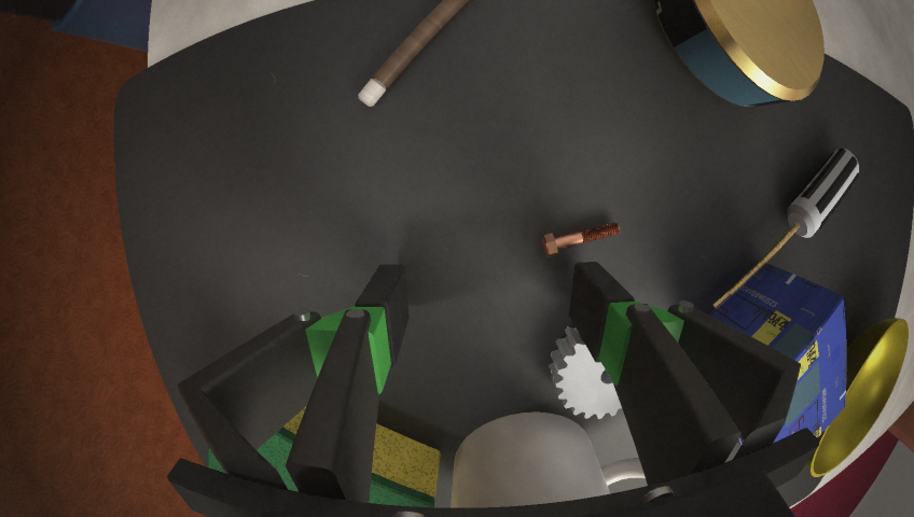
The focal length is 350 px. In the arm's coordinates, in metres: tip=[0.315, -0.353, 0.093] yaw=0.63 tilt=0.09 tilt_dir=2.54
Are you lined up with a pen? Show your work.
Pen: at (409, 50)
Where the gripper would land: (489, 284)
Error right in the picture ≈ -0.028 m
Error up in the picture ≈ 0.089 m
Picture right, in the arm's axes = (cos(yaw), sin(yaw)) = (cos(0.63), sin(0.63)) = (0.808, 0.589)
Picture up, in the arm's axes = (-sin(yaw), cos(yaw)) = (-0.589, 0.808)
Move = error right × picture right + error up × picture up = -0.028 × (0.808, 0.589) + 0.089 × (-0.589, 0.808) = (-0.075, 0.055) m
New position = tip + move = (0.315, -0.353) + (-0.075, 0.055) = (0.240, -0.298) m
Distance to move = √((-0.075)² + 0.055²) = 0.093 m
Lined up (within 0.02 m)? 0.093 ≥ 0.02, so no
